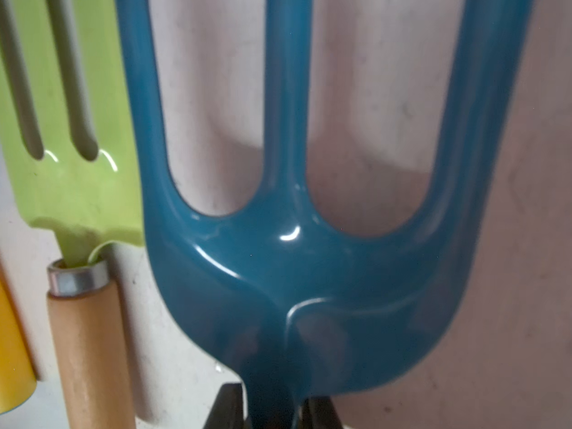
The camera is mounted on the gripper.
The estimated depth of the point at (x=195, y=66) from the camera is 8.0 cm.
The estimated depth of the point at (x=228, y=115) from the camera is 8.0 cm.
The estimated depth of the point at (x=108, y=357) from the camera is 11.5 cm.
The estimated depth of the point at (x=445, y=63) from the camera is 6.0 cm.
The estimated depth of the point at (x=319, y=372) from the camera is 7.7 cm.
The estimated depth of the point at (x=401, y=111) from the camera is 6.5 cm.
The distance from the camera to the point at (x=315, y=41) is 6.7 cm.
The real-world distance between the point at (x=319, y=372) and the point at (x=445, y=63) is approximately 7.1 cm.
